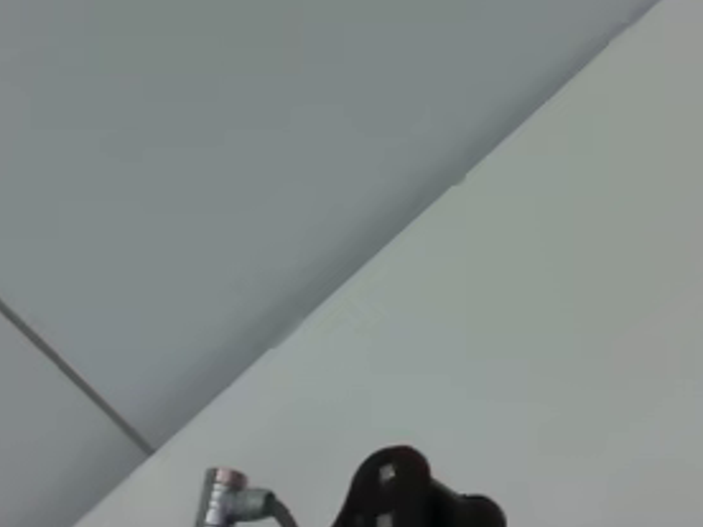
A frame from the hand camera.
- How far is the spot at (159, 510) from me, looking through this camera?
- Roughly 70.8 cm.
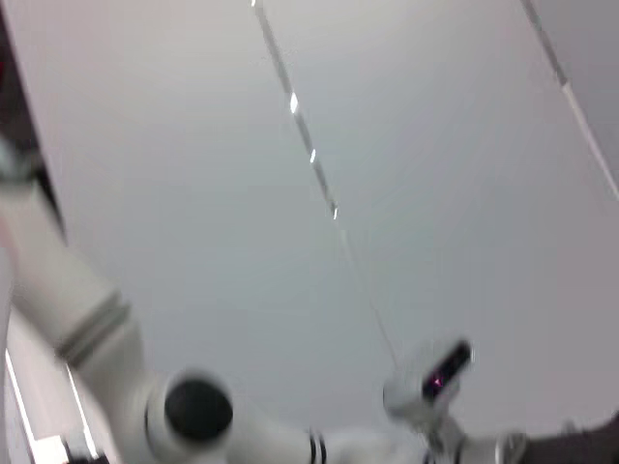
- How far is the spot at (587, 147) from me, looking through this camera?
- Roughly 87.9 cm.
